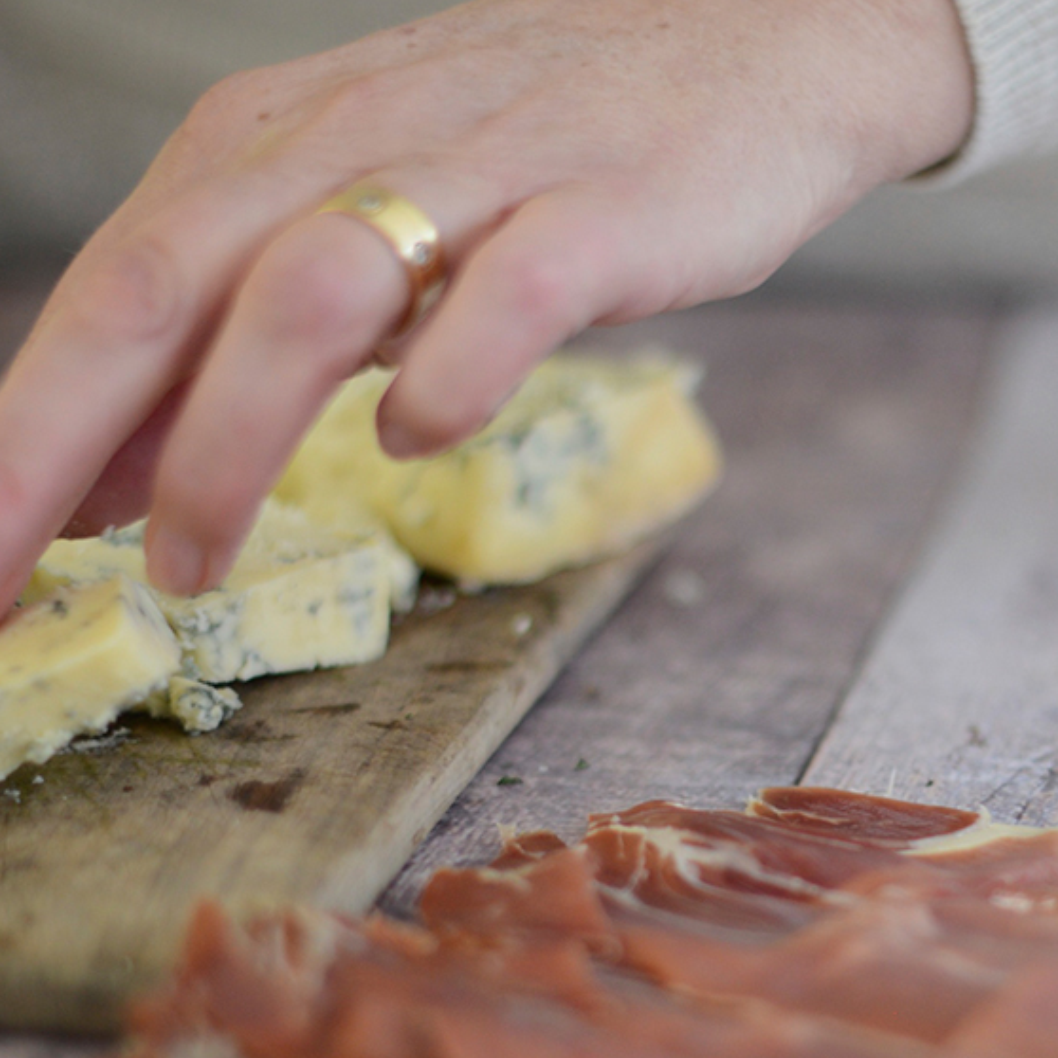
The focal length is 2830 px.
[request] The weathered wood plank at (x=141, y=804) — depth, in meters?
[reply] 0.422 m
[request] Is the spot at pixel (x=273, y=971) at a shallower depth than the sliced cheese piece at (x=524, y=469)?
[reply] Yes
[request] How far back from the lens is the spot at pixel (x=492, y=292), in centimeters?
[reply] 39.8 cm
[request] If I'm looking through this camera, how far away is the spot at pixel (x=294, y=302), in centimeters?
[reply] 39.4 cm
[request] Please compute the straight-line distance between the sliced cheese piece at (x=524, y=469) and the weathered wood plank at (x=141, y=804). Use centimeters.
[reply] 9.7 cm
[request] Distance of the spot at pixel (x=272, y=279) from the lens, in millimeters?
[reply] 395 mm
